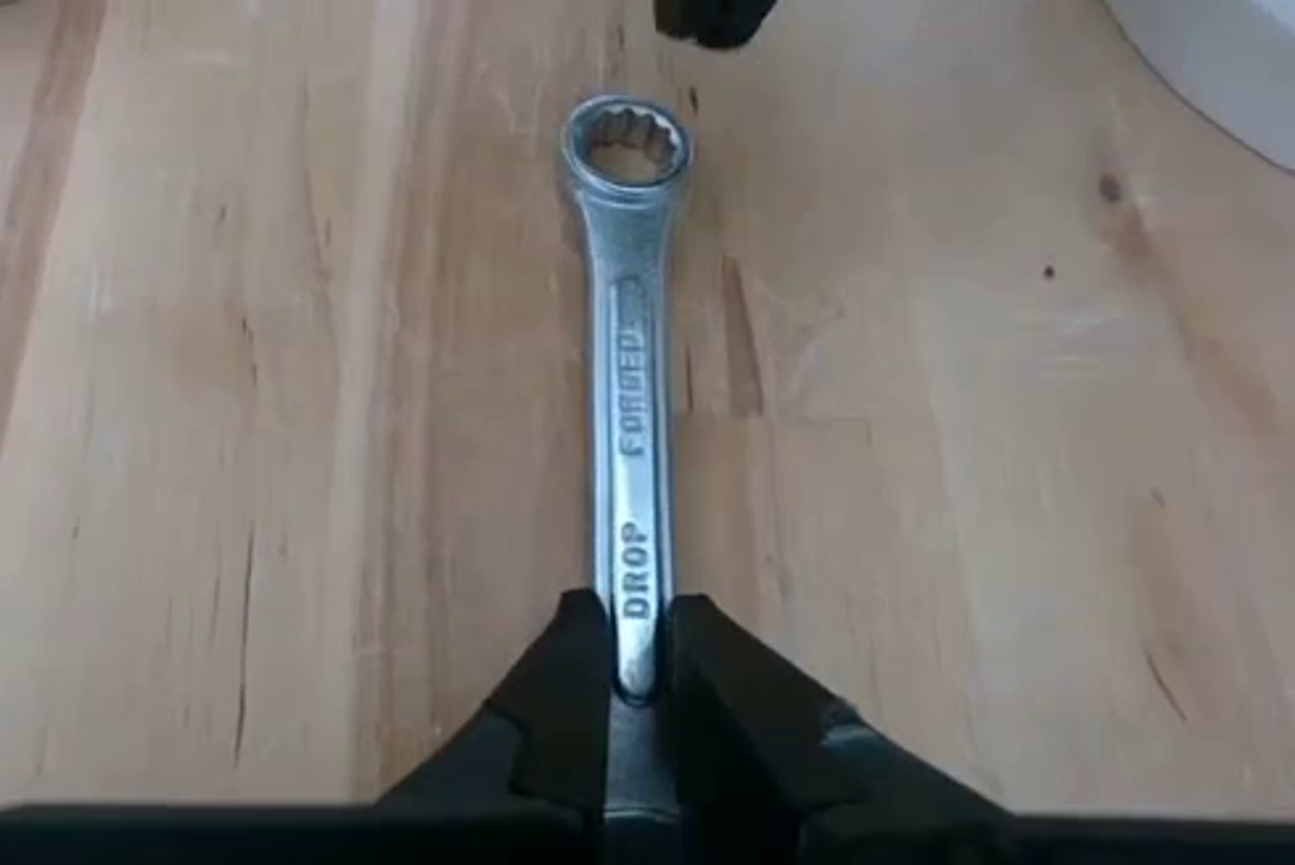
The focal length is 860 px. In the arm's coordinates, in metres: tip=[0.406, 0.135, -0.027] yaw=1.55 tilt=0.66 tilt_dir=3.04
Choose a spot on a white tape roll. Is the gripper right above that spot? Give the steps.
White tape roll: at (1280, 64)
Going straight down, the gripper lands at: (632, 625)
Error right in the image ~ 0.092 m
Error up in the image ~ 0.079 m
Image right, in the arm's axes = (cos(yaw), sin(yaw)) = (cos(1.55), sin(1.55)) = (0.021, 1.000)
Image up, in the arm's axes = (-sin(yaw), cos(yaw)) = (-1.000, 0.021)
Move = error right * image right + error up * image up = 0.092 * (0.021, 1.000) + 0.079 * (-1.000, 0.021) = (-0.077, 0.094) m
Goal = tip + move = (0.406, 0.135) + (-0.077, 0.094) = (0.329, 0.229) m
Distance to move = sqrt((-0.077)**2 + 0.094**2) = 0.122 m
Lined up (within 0.02 m)? 0.122 >= 0.02, so no
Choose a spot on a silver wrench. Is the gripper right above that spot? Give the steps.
Silver wrench: at (630, 207)
Going straight down, the gripper lands at: (632, 625)
Error right in the image ~ -0.003 m
Error up in the image ~ 0.045 m
Image right, in the arm's axes = (cos(yaw), sin(yaw)) = (cos(1.55), sin(1.55)) = (0.021, 1.000)
Image up, in the arm's axes = (-sin(yaw), cos(yaw)) = (-1.000, 0.021)
Move = error right * image right + error up * image up = -0.003 * (0.021, 1.000) + 0.045 * (-1.000, 0.021) = (-0.045, -0.002) m
Goal = tip + move = (0.406, 0.135) + (-0.045, -0.002) = (0.361, 0.133) m
Distance to move = sqrt((-0.045)**2 + (-0.002)**2) = 0.045 m
Lined up (within 0.02 m)? 0.045 >= 0.02, so no
